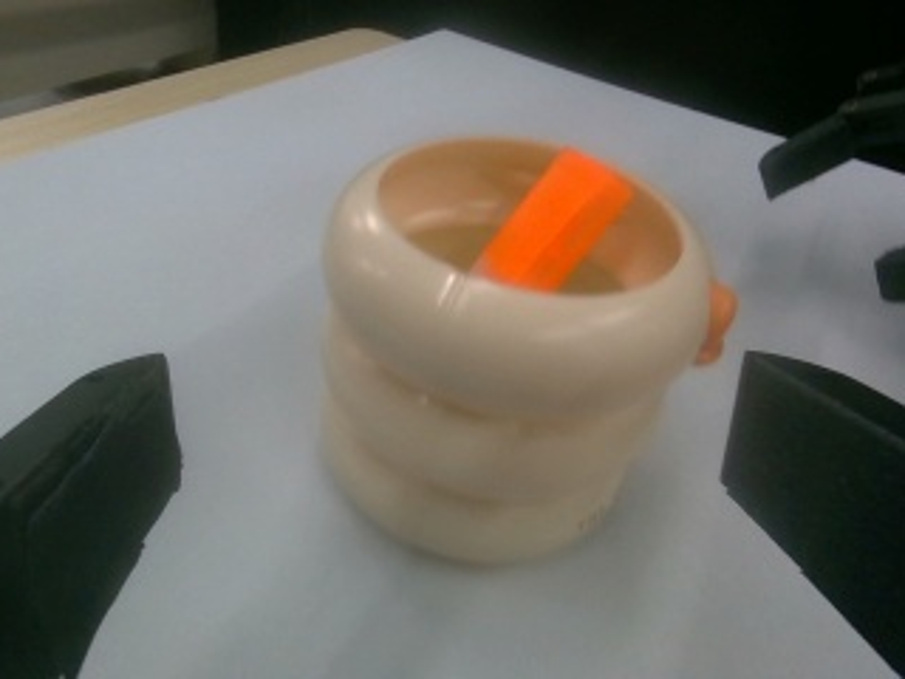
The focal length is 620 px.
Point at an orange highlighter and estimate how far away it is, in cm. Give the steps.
Position in the image: (578, 196)
Edges: (522, 204), (585, 253)
Size in pixels = √((585 - 522)² + (253 - 204)²) = 80 px
Actual size ≈ 2.2 cm
Distance = focal length × actual size / size in pixels = 620 × 2.2 / 80 = 17.1 cm
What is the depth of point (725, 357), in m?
0.272
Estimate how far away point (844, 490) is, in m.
0.073
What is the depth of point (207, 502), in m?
0.196
